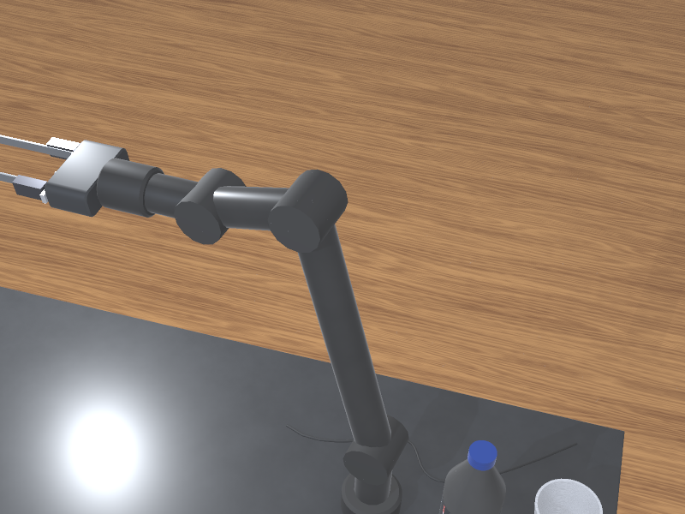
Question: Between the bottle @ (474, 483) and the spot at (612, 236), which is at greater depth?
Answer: spot at (612, 236)

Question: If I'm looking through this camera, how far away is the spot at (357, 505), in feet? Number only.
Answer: 4.2

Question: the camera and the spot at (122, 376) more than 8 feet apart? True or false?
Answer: false

